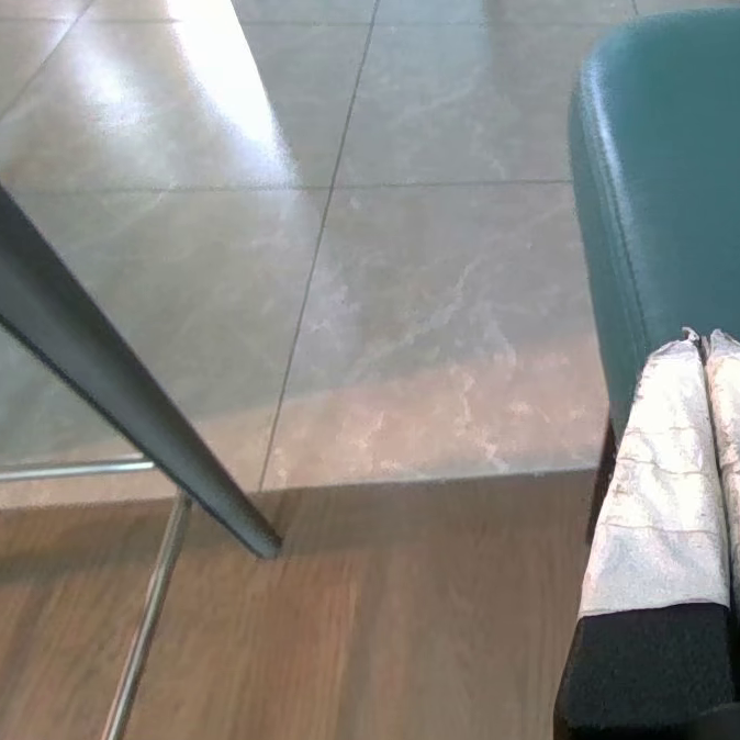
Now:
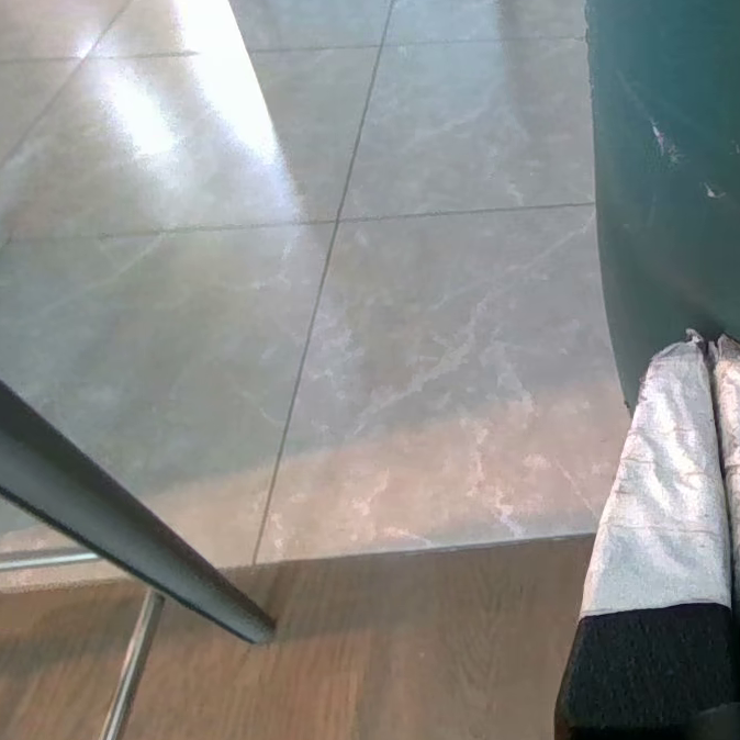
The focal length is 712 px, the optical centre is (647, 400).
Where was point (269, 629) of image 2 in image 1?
[276, 545]
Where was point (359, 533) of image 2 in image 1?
[357, 465]
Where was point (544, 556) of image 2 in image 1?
[526, 489]
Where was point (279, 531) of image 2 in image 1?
[282, 463]
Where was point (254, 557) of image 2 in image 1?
[259, 484]
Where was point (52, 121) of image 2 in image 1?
[48, 80]
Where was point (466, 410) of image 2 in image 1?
[454, 361]
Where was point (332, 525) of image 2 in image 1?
[331, 458]
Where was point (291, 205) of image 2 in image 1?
[287, 171]
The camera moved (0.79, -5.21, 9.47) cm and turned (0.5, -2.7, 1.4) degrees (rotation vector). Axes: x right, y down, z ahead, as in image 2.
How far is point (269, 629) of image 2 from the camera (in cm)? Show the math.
In image 1: (276, 545)
Lens distortion: small
Corrected for the turn = (276, 545) rotated by (-0.5, 2.7, -1.4) degrees = (321, 557)
Disparity in y = 557 − 629 = -72 px
Pixels from centre = 557 − 400 = 157 px
Depth = (focal length × move down − pixels from centre × move ahead) ÷ disparity = (712 × (-5.21) − 157 × 9.47) ÷ (-72) = (-3709.52 − 1486.79) ÷ (-72) = -5196.31 ÷ (-72) = 72.2 cm
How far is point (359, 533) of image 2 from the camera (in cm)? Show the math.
In image 1: (357, 465)
Lens distortion: small
Corrected for the turn = (357, 465) rotated by (-0.5, 2.7, -1.4) degrees = (397, 477)
Disparity in y = 477 − 533 = -56 px
Pixels from centre = 477 − 400 = 77 px
Depth = (focal length × move down − pixels from centre × move ahead) ÷ disparity = (712 × (-5.21) − 77 × 9.47) ÷ (-56) = (-3709.52 − 729.19) ÷ (-56) = -4438.71 ÷ (-56) = 79.3 cm
